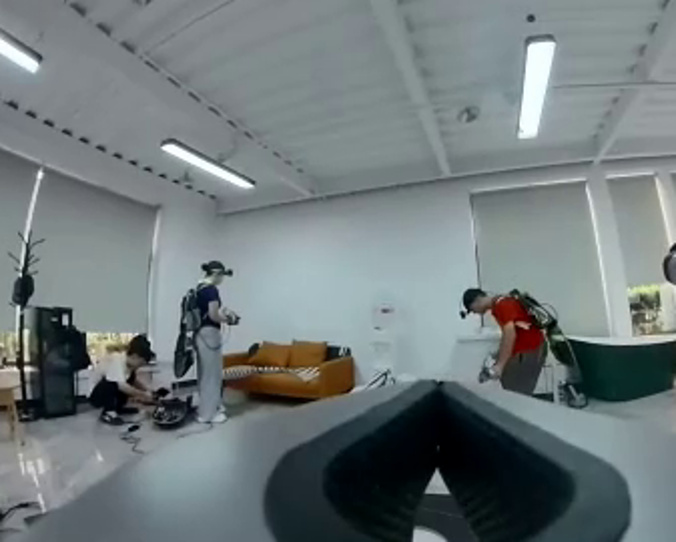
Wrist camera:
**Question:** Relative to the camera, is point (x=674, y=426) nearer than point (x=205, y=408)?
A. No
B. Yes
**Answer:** B. Yes

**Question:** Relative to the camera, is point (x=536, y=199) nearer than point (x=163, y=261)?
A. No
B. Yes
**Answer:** B. Yes

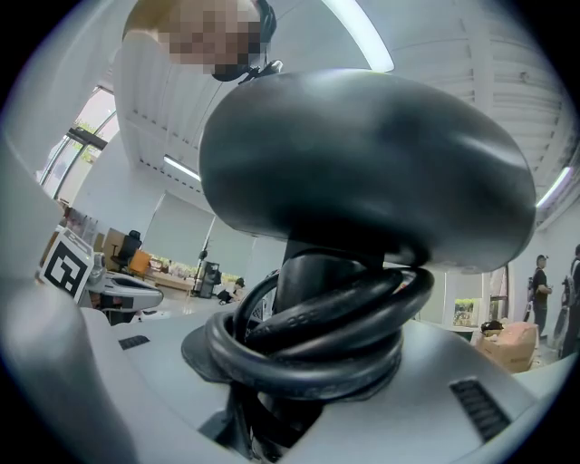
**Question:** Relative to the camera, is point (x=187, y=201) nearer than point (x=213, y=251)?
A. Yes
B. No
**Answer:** A. Yes

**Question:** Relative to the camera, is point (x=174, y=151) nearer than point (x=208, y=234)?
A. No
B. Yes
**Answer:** B. Yes

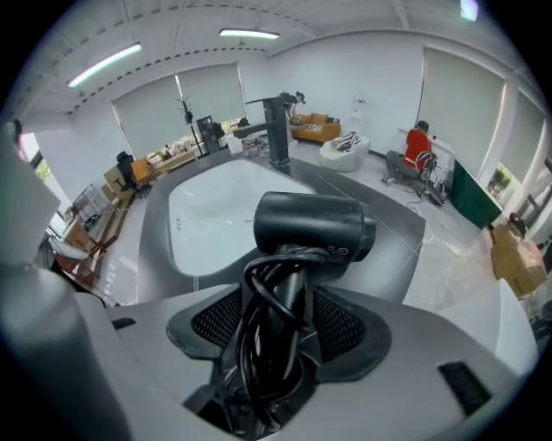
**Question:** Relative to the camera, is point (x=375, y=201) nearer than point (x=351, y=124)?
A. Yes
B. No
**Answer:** A. Yes

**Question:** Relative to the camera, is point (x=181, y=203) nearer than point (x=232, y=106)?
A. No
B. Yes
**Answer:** B. Yes

